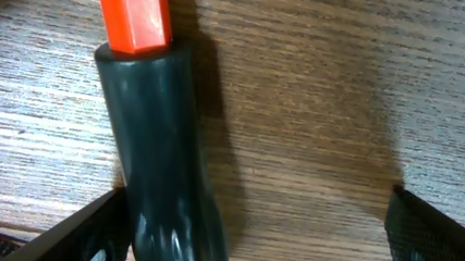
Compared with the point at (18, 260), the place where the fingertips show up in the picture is higher.
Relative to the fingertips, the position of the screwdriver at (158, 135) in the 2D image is higher.
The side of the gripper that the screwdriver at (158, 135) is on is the left.
